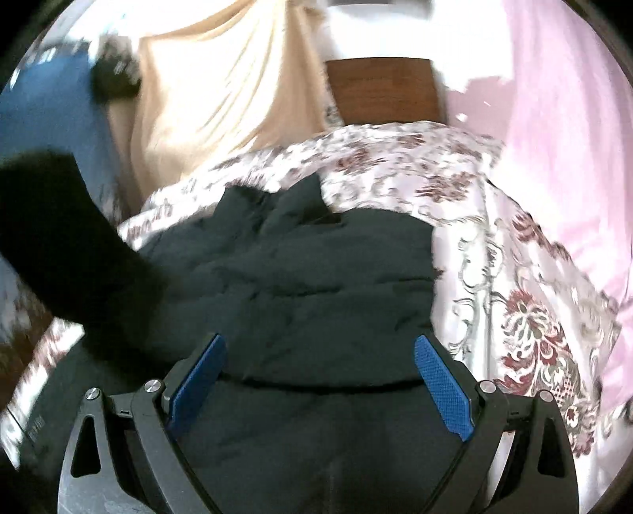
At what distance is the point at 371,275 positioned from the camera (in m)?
0.283

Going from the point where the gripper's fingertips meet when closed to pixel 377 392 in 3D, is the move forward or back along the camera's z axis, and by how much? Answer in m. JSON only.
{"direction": "forward", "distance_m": 0.049}

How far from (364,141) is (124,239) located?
1.073 meters

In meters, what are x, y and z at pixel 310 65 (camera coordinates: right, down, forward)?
(-0.044, -1.243, 1.111)

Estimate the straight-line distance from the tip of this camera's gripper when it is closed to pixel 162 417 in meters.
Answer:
0.091

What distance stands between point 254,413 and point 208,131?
126.1 centimetres

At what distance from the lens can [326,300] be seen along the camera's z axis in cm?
26.8

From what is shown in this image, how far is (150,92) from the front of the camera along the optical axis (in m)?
0.906

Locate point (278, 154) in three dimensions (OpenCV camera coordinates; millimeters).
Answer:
(-178, -516, 1015)

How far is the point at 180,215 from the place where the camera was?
554mm

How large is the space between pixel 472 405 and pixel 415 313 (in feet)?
0.586

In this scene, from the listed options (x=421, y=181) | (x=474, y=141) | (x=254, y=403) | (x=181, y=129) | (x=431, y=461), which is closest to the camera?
(x=431, y=461)

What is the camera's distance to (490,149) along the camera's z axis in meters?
0.622

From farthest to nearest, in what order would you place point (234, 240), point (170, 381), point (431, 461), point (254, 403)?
point (234, 240) > point (254, 403) > point (431, 461) > point (170, 381)

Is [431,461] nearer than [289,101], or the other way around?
[431,461]

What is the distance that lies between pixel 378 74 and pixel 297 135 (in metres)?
0.682

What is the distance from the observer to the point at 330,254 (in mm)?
328

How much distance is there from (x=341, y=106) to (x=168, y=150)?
1.046 metres

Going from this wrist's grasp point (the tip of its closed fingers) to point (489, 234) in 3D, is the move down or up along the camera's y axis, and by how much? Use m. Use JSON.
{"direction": "up", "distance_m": 0.088}

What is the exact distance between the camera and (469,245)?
30.3cm

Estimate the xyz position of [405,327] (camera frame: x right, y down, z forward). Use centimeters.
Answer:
(8.5, 5.8, 21.9)

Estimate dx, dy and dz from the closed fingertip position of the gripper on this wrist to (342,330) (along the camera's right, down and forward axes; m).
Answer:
(0.024, 0.025, 0.105)

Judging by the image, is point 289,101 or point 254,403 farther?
point 289,101

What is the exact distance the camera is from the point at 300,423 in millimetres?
164

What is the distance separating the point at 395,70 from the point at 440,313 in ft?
5.227

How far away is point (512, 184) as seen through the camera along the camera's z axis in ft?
1.325

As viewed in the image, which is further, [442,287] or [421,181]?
[421,181]
